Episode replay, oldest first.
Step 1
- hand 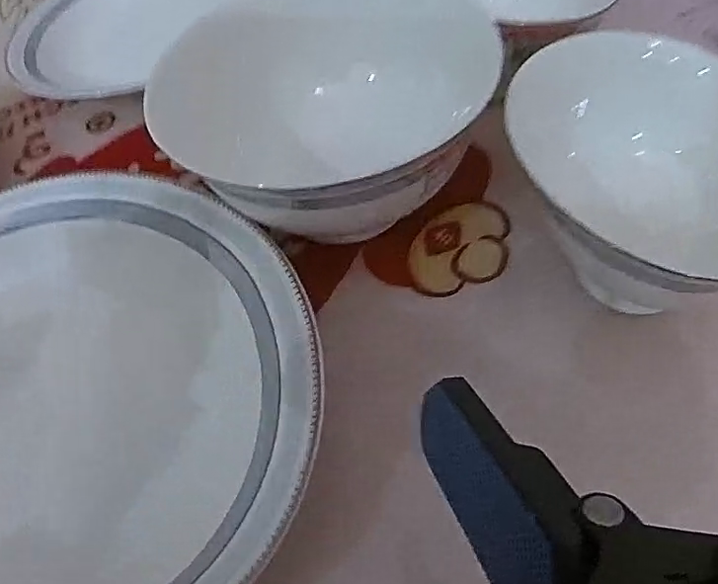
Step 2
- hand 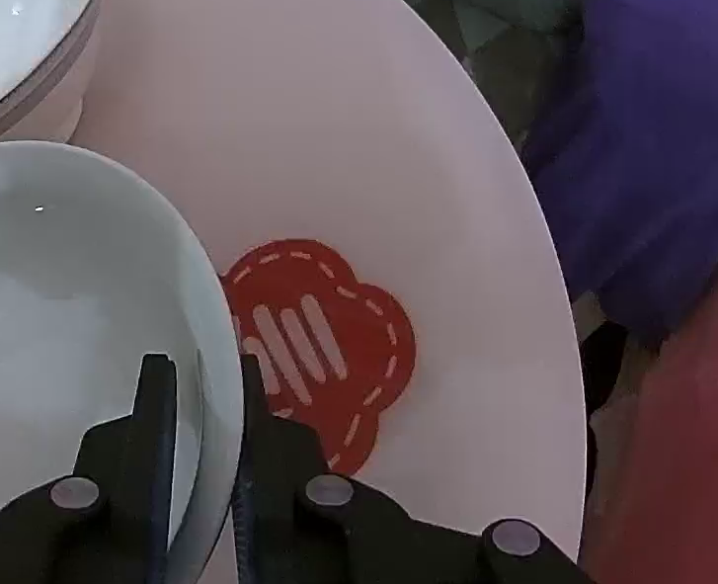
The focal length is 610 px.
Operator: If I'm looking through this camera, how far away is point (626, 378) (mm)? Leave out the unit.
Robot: 617
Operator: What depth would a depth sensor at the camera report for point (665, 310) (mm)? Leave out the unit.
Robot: 494
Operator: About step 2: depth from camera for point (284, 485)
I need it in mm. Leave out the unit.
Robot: 86
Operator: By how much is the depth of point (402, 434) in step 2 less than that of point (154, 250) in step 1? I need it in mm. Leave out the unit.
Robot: 61
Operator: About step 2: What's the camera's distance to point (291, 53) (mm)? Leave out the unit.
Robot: 200
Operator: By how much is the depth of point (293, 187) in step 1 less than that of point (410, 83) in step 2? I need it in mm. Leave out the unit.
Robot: 35
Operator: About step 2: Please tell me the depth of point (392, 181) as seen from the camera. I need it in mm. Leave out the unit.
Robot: 181
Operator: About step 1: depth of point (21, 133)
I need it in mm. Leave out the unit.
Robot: 298
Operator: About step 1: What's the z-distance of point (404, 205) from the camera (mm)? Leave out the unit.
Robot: 189
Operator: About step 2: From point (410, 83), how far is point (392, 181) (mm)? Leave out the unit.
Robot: 39
